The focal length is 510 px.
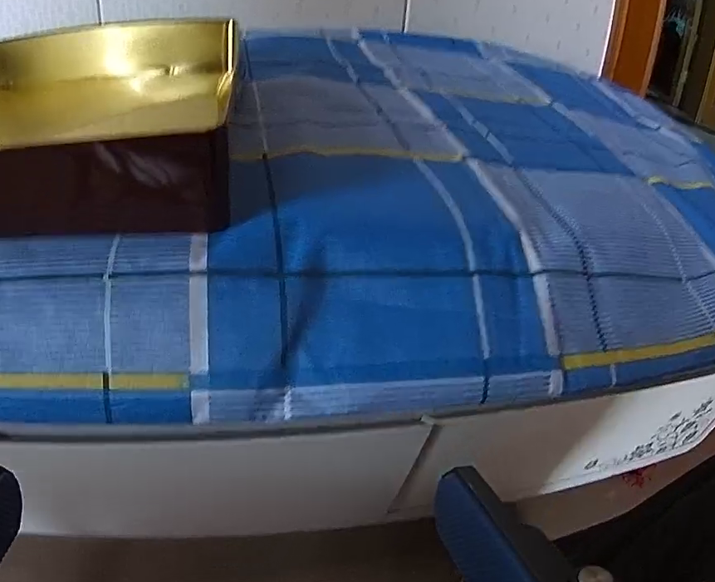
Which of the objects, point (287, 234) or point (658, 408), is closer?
point (287, 234)

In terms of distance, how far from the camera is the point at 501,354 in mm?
237

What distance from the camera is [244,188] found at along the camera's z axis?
268 mm

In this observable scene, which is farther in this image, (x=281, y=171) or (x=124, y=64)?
(x=124, y=64)

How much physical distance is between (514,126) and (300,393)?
303 mm

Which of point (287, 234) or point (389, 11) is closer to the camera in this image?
point (287, 234)

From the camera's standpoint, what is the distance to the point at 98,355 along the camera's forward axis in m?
0.20

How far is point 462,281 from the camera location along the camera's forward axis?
247 millimetres

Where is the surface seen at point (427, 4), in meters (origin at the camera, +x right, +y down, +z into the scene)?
(0.116, -0.387, 0.624)

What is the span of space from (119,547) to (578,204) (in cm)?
57.8

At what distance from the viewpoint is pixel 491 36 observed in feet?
2.19

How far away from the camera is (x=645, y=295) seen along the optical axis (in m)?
0.27

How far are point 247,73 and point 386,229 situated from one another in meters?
0.29

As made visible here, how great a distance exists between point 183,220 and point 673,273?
0.30 meters

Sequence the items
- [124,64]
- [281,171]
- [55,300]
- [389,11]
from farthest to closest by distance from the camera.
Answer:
[389,11] → [124,64] → [281,171] → [55,300]

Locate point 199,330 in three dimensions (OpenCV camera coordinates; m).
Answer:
(-0.068, 0.017, 0.215)

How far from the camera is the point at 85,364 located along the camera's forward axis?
0.20m

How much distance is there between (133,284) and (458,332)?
0.15 metres

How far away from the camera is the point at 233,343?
21.7cm

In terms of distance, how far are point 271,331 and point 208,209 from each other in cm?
6.5

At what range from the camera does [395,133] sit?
1.157 ft

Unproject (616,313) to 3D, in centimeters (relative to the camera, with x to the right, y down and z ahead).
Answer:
(14.6, 1.1, 25.9)

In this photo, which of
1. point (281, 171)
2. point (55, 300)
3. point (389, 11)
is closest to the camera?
point (55, 300)
